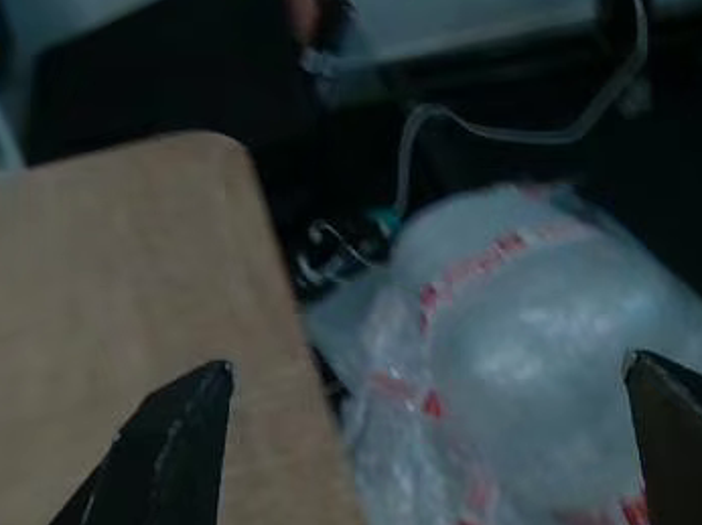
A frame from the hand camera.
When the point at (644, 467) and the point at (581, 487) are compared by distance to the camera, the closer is the point at (644, 467).
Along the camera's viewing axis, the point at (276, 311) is 30.5 centimetres out.
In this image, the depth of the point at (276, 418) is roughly 26.8 centimetres.
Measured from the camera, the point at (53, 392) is 30.2 centimetres away.
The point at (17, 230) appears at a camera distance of 37.7 centimetres.
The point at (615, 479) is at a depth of 77.3 centimetres.
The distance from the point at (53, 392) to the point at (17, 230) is 10.6 centimetres.
